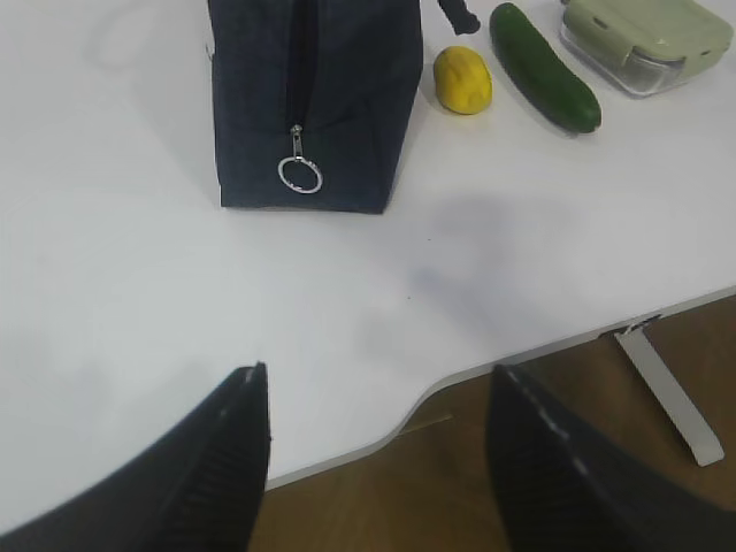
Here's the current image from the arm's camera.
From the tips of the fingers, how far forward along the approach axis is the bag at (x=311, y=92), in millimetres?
Approx. 273 millimetres.

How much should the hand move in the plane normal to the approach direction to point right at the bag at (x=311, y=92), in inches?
Go 1.6 inches to the left and 1.6 inches up.

